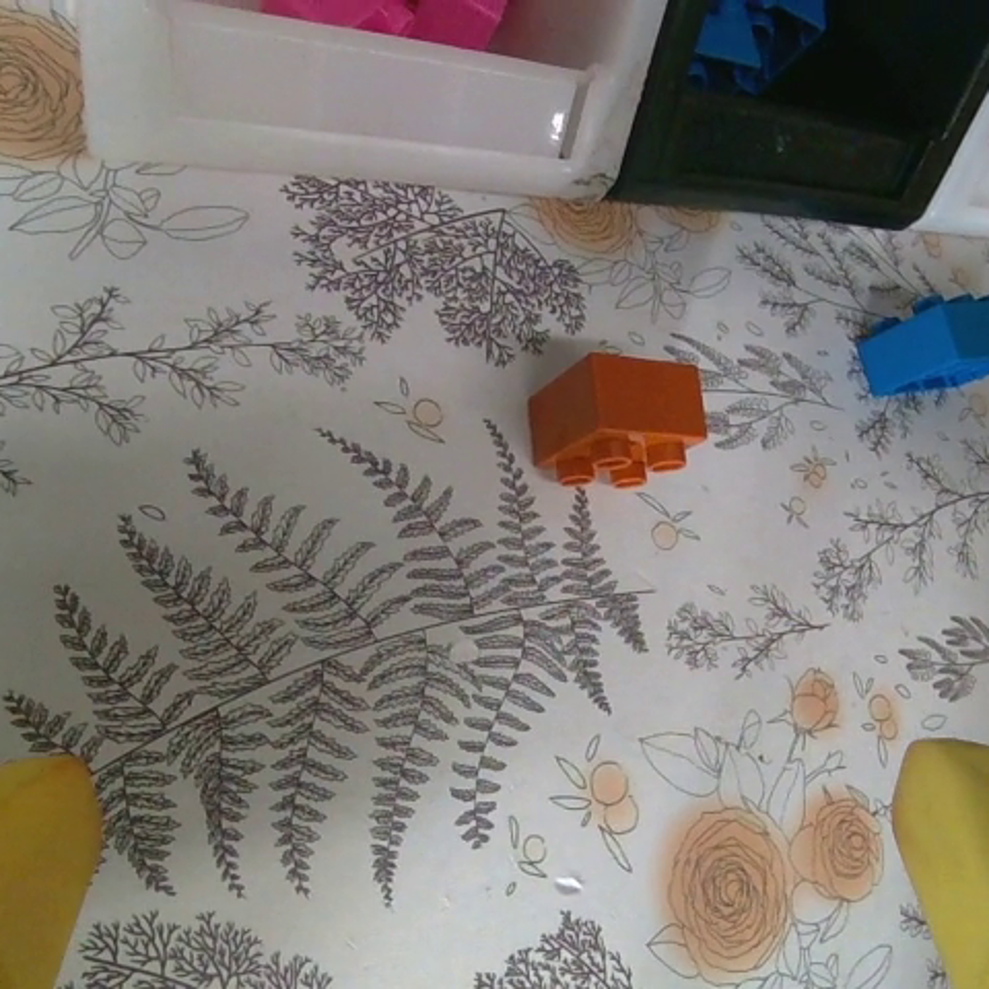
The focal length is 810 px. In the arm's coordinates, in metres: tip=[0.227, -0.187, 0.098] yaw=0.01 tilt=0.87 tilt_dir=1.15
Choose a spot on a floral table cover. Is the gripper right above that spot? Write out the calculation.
Floral table cover: at (186, 505)
Where the gripper would land: (315, 778)
Gap right in the picture: about -0.030 m
Gap up in the picture: about 0.055 m
Picture right, in the arm's axes = (cos(yaw), sin(yaw)) = (cos(0.01), sin(0.01)) = (1.000, 0.010)
Picture up, in the arm's axes = (-sin(yaw), cos(yaw)) = (-0.010, 1.000)
Move = gap right * picture right + gap up * picture up = -0.030 * (1.000, 0.010) + 0.055 * (-0.010, 1.000) = (-0.031, 0.055) m
Target = tip + move = (0.227, -0.187) + (-0.031, 0.055) = (0.196, -0.132) m
Length of the move = sqrt((-0.031)^2 + 0.055^2) = 0.063 m
Lined up (within 0.02 m)? 0.063 >= 0.02, so no
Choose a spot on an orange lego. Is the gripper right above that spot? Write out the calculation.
Orange lego: at (625, 417)
Where the gripper would land: (315, 778)
Gap right in the picture: about 0.059 m
Gap up in the picture: about 0.077 m
Picture right, in the arm's axes = (cos(yaw), sin(yaw)) = (cos(0.01), sin(0.01)) = (1.000, 0.010)
Picture up, in the arm's axes = (-sin(yaw), cos(yaw)) = (-0.010, 1.000)
Move = gap right * picture right + gap up * picture up = 0.059 * (1.000, 0.010) + 0.077 * (-0.010, 1.000) = (0.058, 0.078) m
Target = tip + move = (0.227, -0.187) + (0.058, 0.078) = (0.285, -0.109) m
Length of the move = sqrt(0.058^2 + 0.078^2) = 0.097 m
Lined up (within 0.02 m)? 0.097 >= 0.02, so no
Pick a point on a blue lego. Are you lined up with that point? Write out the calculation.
Blue lego: at (955, 340)
Where the gripper would land: (315, 778)
Gap right in the picture: about 0.182 m
Gap up in the picture: about 0.122 m
Picture right, in the arm's axes = (cos(yaw), sin(yaw)) = (cos(0.01), sin(0.01)) = (1.000, 0.010)
Picture up, in the arm's axes = (-sin(yaw), cos(yaw)) = (-0.010, 1.000)
Move = gap right * picture right + gap up * picture up = 0.182 * (1.000, 0.010) + 0.122 * (-0.010, 1.000) = (0.181, 0.124) m
Target = tip + move = (0.227, -0.187) + (0.181, 0.124) = (0.408, -0.063) m
Length of the move = sqrt(0.181^2 + 0.124^2) = 0.219 m
Lined up (within 0.02 m)? 0.219 >= 0.02, so no
